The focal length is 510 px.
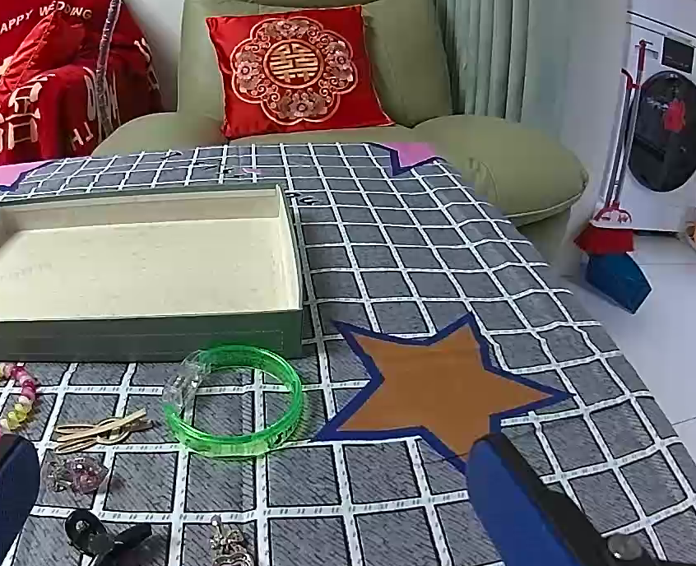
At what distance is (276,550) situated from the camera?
0.194 meters

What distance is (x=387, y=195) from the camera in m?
0.551

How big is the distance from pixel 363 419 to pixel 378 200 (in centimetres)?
31.7

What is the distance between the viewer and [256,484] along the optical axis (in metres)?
0.224

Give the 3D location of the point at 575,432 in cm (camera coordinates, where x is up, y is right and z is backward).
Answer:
(-8.4, 13.7, -26.8)

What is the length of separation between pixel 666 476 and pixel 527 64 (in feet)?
3.706

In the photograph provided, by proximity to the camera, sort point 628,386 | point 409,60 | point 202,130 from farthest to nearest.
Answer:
point 409,60 → point 202,130 → point 628,386

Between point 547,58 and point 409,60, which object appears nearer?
point 547,58

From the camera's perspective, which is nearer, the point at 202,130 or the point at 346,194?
the point at 346,194

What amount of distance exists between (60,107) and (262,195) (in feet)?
2.462

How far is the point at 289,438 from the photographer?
0.821 feet

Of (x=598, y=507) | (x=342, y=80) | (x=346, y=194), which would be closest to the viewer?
(x=598, y=507)

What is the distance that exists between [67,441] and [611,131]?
1.571m

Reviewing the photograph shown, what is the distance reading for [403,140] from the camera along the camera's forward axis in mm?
1082

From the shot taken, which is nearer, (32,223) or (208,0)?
(32,223)

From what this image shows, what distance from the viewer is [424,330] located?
341mm

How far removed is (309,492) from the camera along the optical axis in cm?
22.2

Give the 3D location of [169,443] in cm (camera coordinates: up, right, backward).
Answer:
(-8.3, -9.0, -23.8)

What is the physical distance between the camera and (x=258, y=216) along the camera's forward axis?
47.0 cm

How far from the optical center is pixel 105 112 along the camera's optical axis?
3.217 feet

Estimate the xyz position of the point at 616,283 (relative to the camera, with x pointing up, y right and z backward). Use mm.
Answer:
(4, 907, -1525)

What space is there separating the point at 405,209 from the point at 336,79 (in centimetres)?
76.2

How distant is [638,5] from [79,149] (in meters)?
1.595
